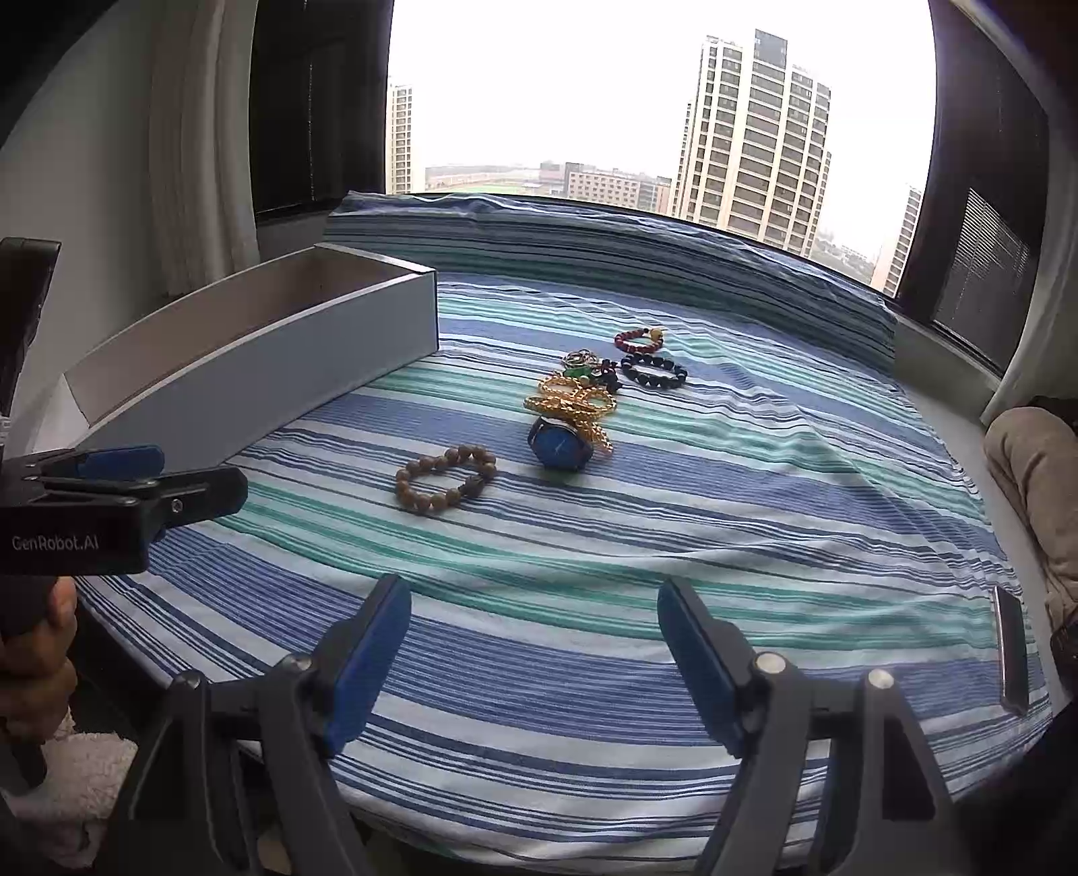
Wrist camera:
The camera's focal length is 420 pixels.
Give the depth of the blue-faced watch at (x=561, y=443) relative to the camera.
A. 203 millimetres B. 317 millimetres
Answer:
B. 317 millimetres
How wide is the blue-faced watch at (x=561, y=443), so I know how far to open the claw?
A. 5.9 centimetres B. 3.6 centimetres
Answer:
B. 3.6 centimetres
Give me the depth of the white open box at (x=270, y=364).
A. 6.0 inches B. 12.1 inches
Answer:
B. 12.1 inches
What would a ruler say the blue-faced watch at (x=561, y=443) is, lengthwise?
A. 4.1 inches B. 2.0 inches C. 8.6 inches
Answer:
B. 2.0 inches
